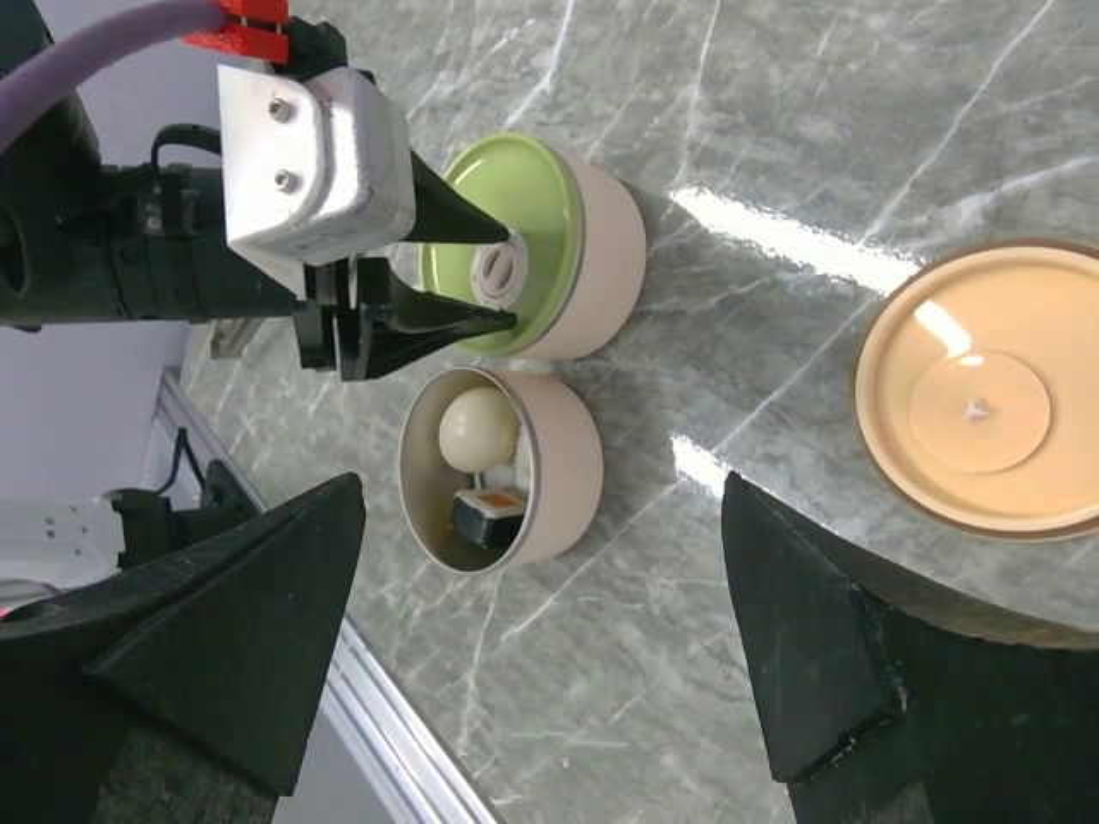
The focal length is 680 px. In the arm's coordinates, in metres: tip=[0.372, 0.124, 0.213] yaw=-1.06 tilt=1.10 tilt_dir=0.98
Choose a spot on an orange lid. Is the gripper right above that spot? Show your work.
Orange lid: at (979, 359)
Going straight down, the gripper lands at: (853, 466)
Gap right in the picture ≈ 0.052 m
Gap up in the picture ≈ 0.042 m
Picture right, in the arm's axes = (cos(yaw), sin(yaw)) = (cos(-1.06), sin(-1.06)) = (0.489, -0.872)
Picture up, in the arm's axes = (-sin(yaw), cos(yaw)) = (0.872, 0.489)
Move = gap right * picture right + gap up * picture up = 0.052 * (0.489, -0.872) + 0.042 * (0.872, 0.489) = (0.062, -0.025) m
Target = tip + move = (0.372, 0.124) + (0.062, -0.025) = (0.434, 0.099) m
Distance to move = sqrt(0.062^2 + (-0.025)^2) = 0.067 m
Lined up (within 0.02 m)? 0.067 >= 0.02, so no
